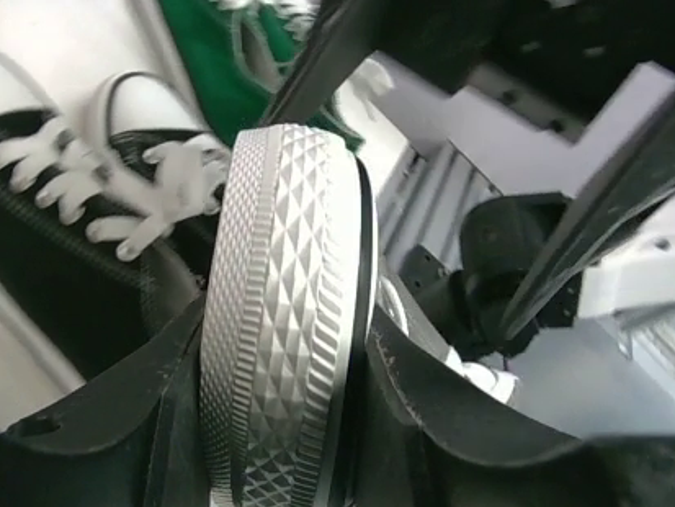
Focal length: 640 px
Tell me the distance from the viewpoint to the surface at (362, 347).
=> approx. 11 centimetres
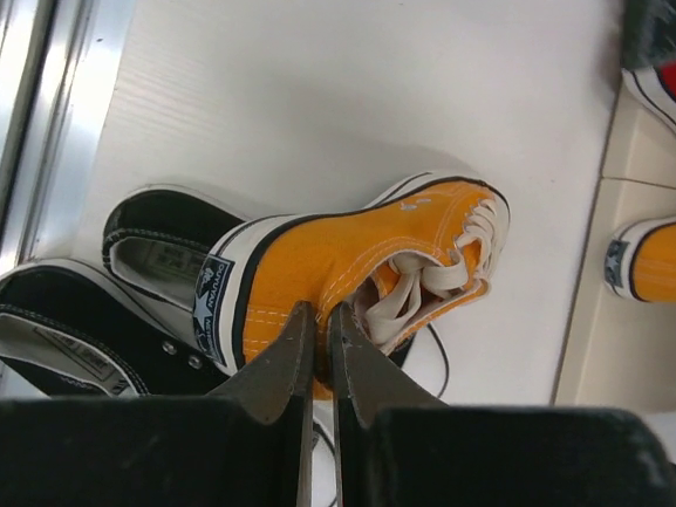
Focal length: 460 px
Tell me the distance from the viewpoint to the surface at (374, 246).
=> approx. 16 centimetres
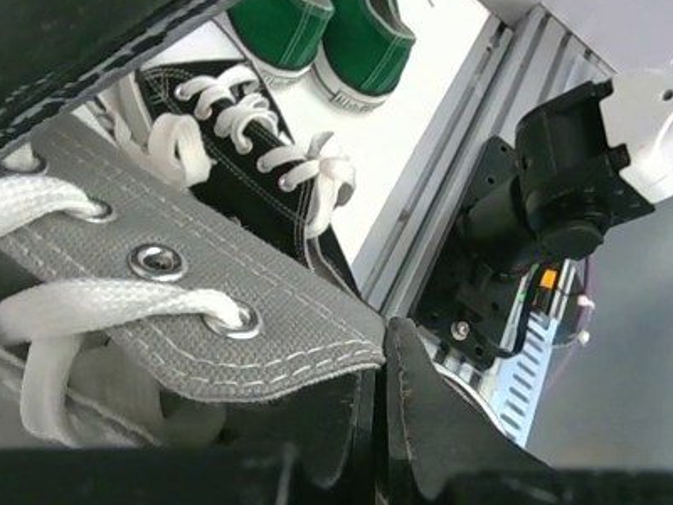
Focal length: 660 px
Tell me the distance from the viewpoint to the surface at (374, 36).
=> approx. 44 centimetres
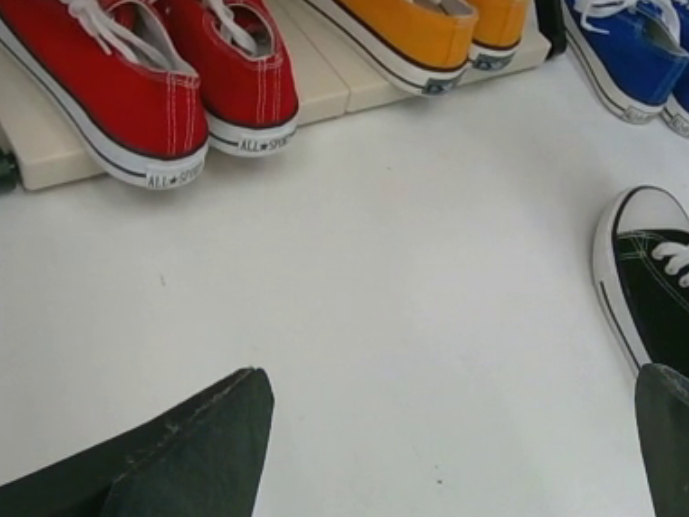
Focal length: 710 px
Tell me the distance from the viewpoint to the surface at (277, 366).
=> approx. 42 centimetres
